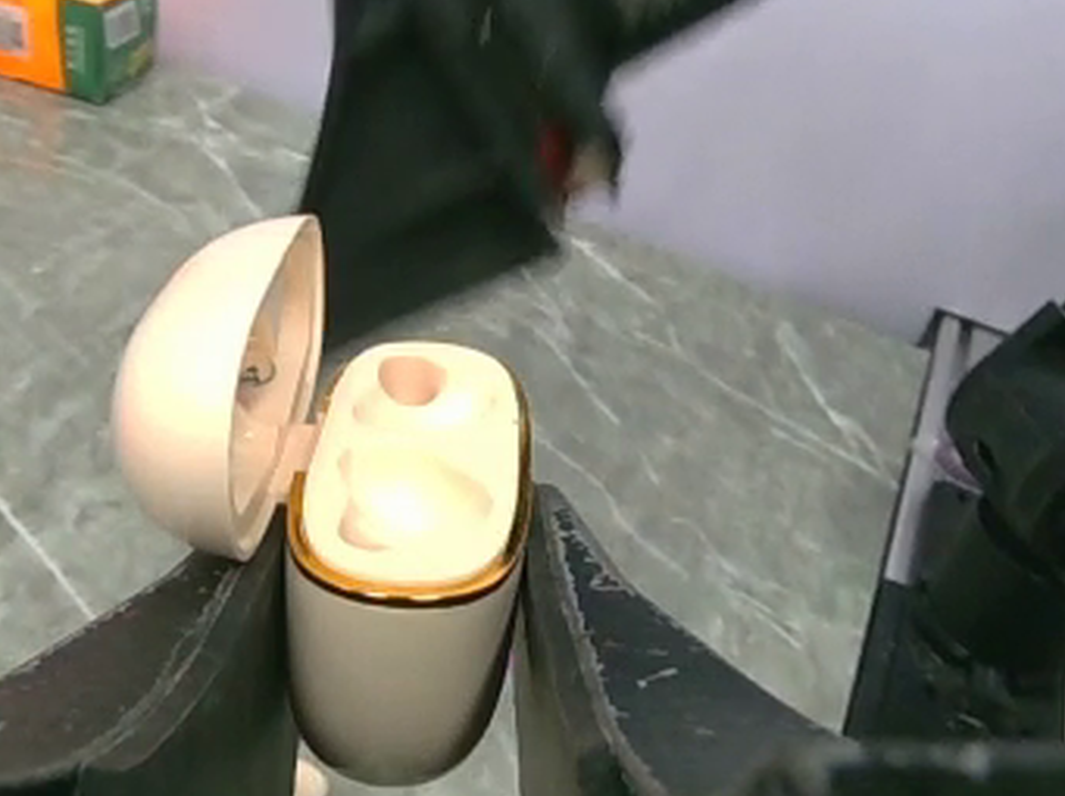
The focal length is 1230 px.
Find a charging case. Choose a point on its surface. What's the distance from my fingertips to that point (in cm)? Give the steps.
Where the fingertips would meet: at (418, 509), depth ~ 14.9 cm
Charging case: at (398, 479), depth ~ 12.2 cm
Forward = object depth - fingertip depth = 12.2 - 14.9 = -2.7 cm
Right of the fingertips ~ -0.1 cm
Down from the fingertips ~ -0.6 cm
Straight-line distance = sqrt(forward**2 + right**2 + down**2) = sqrt((-2.7)**2 + (-0.1)**2 + (-0.6)**2) = 2.8 cm
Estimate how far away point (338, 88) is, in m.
0.268
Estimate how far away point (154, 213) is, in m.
0.685
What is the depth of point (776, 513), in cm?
57.4
